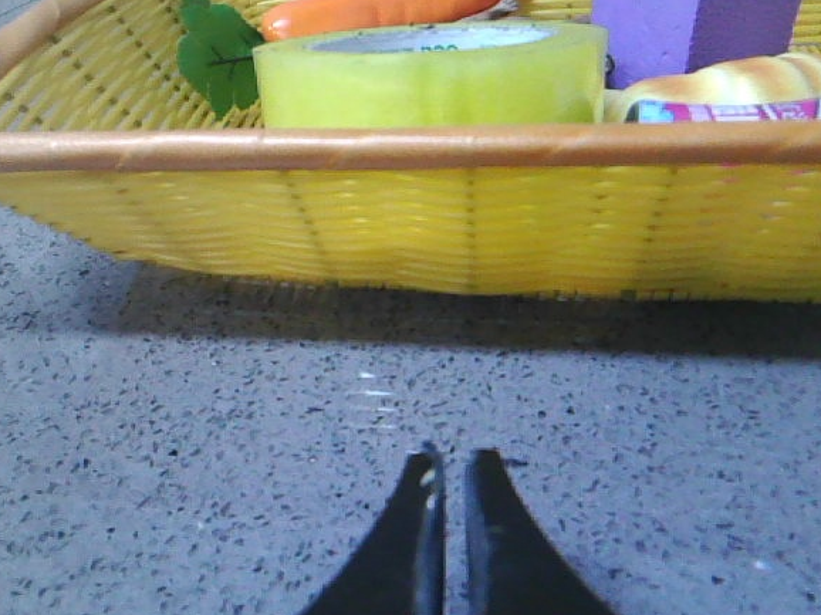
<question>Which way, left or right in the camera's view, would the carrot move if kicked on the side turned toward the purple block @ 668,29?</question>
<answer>left</answer>
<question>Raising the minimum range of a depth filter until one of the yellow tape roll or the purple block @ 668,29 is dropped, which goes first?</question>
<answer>the yellow tape roll</answer>
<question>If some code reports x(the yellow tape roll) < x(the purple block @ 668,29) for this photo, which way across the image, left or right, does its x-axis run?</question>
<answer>right</answer>
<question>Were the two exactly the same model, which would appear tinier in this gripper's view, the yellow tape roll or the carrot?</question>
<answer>the carrot</answer>
